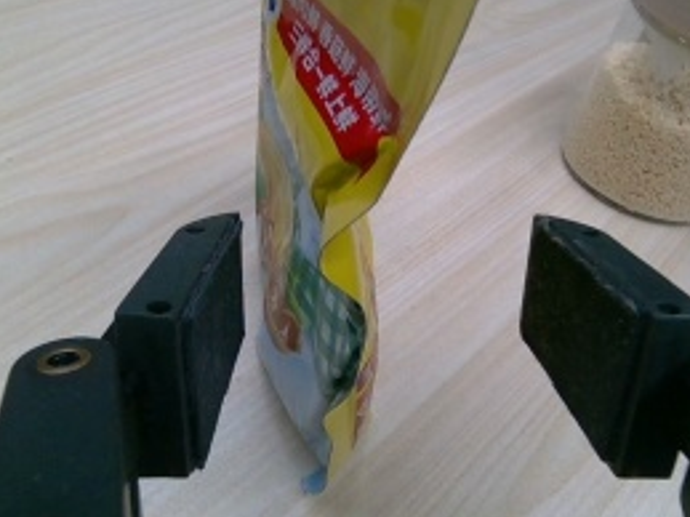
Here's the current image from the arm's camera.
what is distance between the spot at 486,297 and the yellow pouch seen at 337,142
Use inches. 5.9
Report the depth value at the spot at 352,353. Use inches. 3.8
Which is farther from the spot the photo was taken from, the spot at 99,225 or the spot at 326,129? spot at 99,225
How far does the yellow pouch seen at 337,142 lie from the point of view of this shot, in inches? 3.1
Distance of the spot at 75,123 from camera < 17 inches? Yes
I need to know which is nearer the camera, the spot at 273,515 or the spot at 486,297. spot at 273,515
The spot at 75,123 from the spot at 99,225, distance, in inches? 2.7
